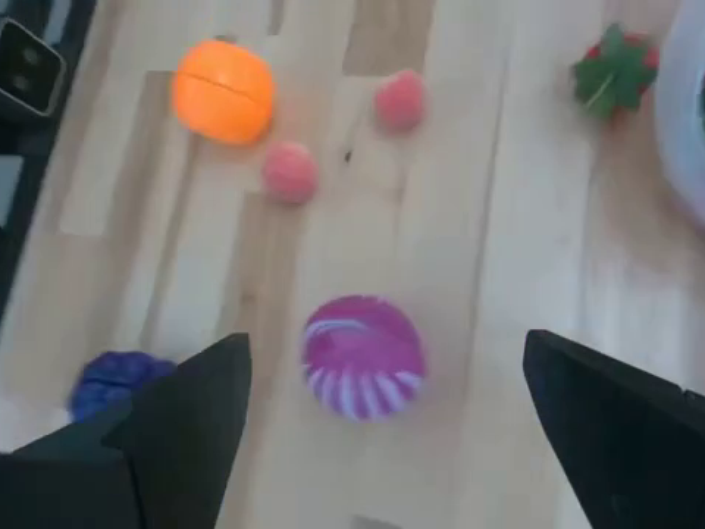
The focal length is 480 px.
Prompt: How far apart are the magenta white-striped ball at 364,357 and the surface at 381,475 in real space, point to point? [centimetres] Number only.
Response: 7.0

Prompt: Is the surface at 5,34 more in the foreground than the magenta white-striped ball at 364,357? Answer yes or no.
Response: no

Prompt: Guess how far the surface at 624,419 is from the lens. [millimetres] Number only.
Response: 74

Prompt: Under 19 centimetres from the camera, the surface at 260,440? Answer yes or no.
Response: no

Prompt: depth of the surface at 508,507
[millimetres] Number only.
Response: 209

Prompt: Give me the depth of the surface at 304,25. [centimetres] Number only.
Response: 28.5

